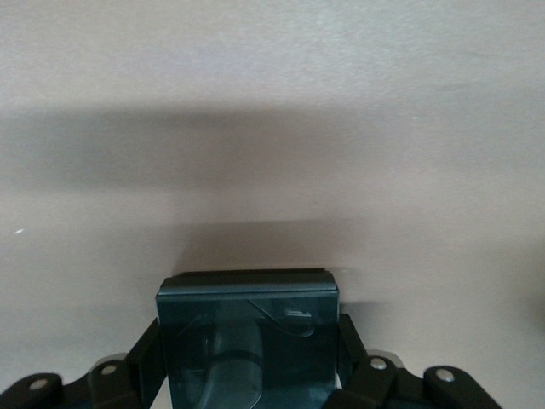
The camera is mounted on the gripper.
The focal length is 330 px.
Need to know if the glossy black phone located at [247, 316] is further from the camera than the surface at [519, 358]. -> No.
